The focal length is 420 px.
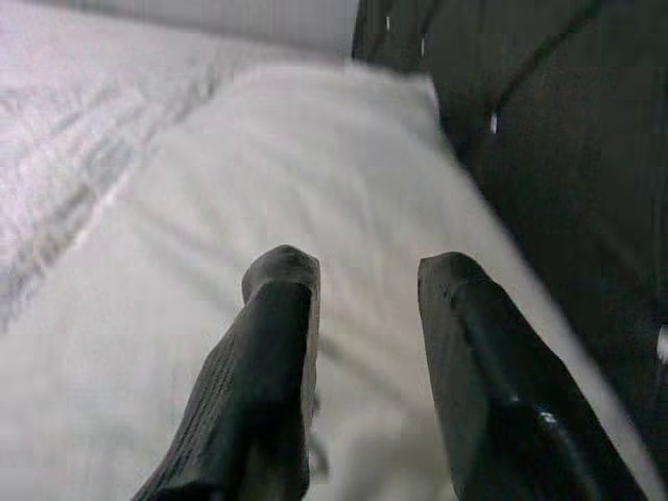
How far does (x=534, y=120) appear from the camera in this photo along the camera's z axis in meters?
0.33

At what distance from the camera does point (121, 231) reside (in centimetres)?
22.3

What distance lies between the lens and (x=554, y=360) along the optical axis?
0.07 m

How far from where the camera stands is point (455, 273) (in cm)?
8.4

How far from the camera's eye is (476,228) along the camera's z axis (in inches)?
9.81

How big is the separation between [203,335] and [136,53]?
0.96 metres

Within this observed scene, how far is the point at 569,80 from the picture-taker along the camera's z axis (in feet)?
0.96

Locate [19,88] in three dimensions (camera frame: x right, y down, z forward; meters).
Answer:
(-0.515, -0.257, 0.702)

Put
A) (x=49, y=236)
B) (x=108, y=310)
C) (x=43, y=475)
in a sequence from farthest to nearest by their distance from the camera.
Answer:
(x=49, y=236), (x=108, y=310), (x=43, y=475)

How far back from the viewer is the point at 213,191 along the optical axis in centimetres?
25.8

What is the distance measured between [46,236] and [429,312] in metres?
0.46

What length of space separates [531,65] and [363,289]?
0.26 meters

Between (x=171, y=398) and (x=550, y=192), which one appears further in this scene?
(x=550, y=192)

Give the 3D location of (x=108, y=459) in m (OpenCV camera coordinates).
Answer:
(-0.085, 0.081, 0.160)

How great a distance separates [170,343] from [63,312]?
0.168 feet

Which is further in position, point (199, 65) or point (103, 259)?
point (199, 65)

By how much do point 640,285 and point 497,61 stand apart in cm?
25.5

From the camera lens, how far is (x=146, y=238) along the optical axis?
223 millimetres

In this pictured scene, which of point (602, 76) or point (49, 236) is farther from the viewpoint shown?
point (49, 236)

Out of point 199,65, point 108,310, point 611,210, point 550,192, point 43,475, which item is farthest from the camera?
point 199,65

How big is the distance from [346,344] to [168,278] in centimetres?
9.5

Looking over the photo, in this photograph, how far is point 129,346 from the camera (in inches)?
7.19

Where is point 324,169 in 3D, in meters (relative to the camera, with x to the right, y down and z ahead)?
(-0.006, -0.048, 0.273)
